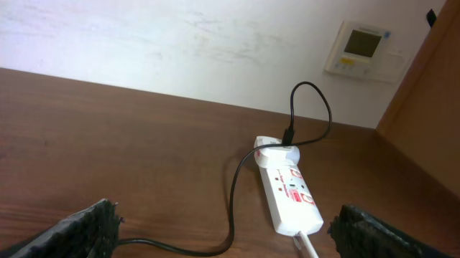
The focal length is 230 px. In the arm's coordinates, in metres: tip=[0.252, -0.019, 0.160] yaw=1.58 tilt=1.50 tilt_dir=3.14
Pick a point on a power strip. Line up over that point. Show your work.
Power strip: pixel (296, 216)
Where the gripper would land: below the image
Error right in the image ≈ 0.118 m
Error up in the image ≈ 0.145 m
Image right, in the arm's axes = (cos(yaw), sin(yaw)) = (cos(1.58), sin(1.58)) = (-0.009, 1.000)
Image up, in the arm's axes = (-sin(yaw), cos(yaw)) = (-1.000, -0.009)
Move = error right * image right + error up * image up = 0.118 * (-0.009, 1.000) + 0.145 * (-1.000, -0.009) = (-0.146, 0.117) m
Target = tip + move = (0.252, -0.019) + (-0.146, 0.117) = (0.106, 0.098) m
Distance to move = sqrt((-0.146)^2 + 0.117^2) = 0.187 m
Lined up before moving (within 0.02 m)? 0.187 >= 0.02, so no
